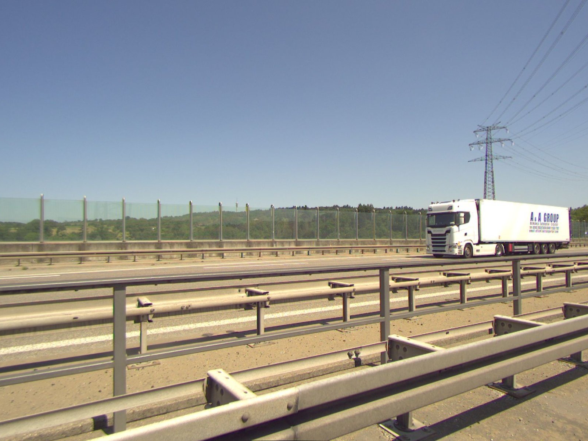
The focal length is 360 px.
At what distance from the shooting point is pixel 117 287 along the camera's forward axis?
9959 mm

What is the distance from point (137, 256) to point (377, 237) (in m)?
19.6

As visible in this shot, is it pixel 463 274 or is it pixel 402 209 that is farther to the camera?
pixel 402 209

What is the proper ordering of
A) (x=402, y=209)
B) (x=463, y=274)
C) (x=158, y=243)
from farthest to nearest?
(x=402, y=209) > (x=158, y=243) > (x=463, y=274)

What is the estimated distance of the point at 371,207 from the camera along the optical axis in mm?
31821

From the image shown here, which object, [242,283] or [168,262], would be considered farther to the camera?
[168,262]

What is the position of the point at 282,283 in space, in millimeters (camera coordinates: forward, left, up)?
(10685, 345, -1779)

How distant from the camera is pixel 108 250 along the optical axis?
64.0 feet

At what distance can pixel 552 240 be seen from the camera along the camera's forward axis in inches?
1253

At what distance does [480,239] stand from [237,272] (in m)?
19.5

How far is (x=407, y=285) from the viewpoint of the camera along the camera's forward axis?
5982 mm

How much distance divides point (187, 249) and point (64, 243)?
21.3 ft

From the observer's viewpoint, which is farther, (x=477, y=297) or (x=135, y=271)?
(x=135, y=271)

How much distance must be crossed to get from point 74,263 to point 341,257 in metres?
15.1

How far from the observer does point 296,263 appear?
1800 cm

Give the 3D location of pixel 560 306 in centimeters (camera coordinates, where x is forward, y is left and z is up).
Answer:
(633, -461, -142)

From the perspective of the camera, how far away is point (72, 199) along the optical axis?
19892 mm

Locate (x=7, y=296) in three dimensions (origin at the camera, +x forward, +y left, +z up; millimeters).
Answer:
(8696, 6981, -1770)

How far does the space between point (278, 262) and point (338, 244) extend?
34.4ft

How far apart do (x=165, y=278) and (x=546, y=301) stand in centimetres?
1046

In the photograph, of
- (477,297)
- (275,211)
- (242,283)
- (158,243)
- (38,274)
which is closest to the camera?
(477,297)

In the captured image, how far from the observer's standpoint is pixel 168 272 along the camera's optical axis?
46.4 ft

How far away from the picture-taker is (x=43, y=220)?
19.0m
